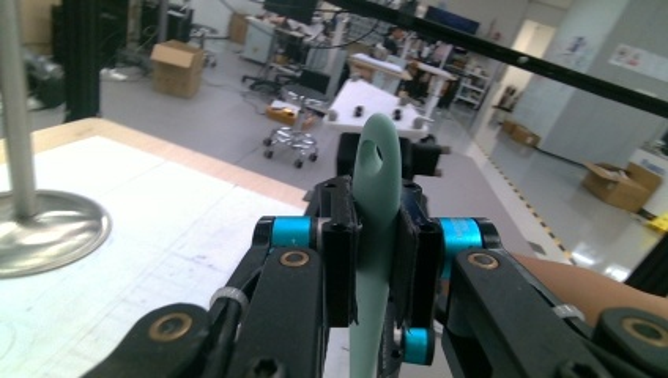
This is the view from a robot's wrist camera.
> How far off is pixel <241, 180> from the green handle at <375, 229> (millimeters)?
537 mm.
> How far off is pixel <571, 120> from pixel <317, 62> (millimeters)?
3173 mm.
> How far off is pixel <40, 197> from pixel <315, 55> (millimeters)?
3337 mm.
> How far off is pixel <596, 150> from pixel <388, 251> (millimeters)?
5202 mm.
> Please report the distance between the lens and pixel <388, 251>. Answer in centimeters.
9.5 cm.
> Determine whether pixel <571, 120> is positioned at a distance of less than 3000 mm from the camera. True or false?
False.
